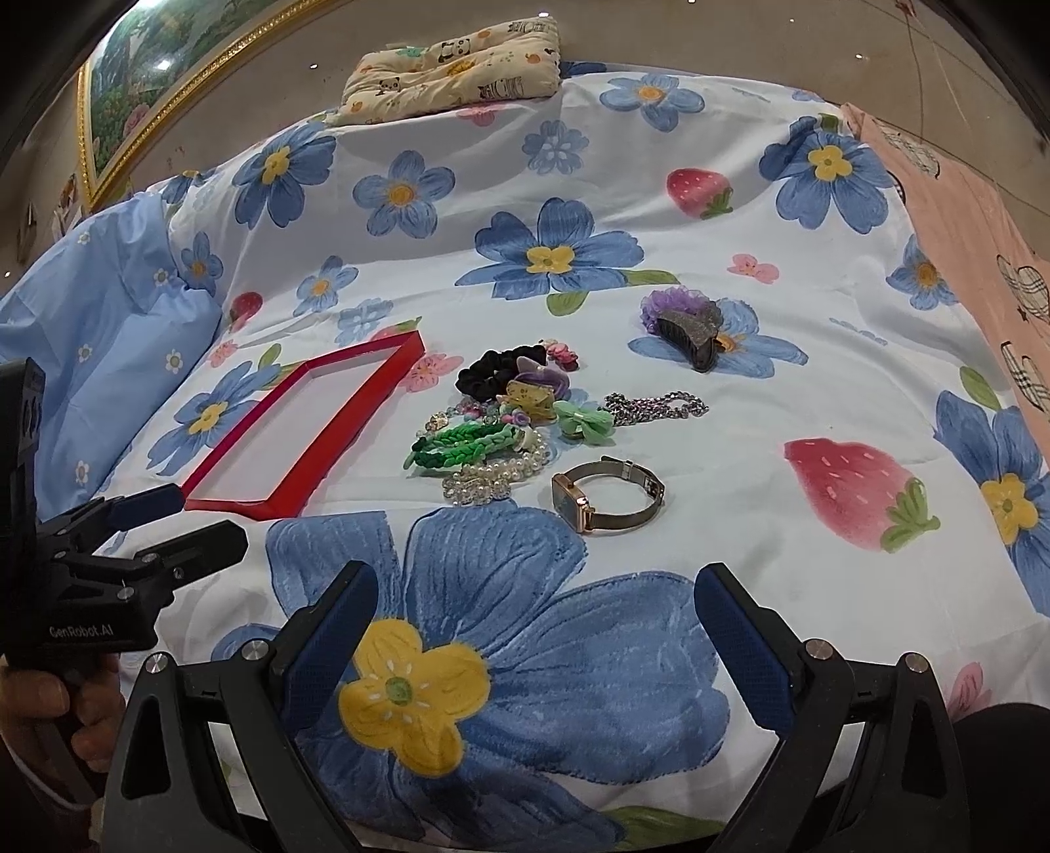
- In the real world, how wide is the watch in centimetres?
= 6.6
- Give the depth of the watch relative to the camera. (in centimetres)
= 21.8
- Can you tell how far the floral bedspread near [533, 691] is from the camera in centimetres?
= 15.7
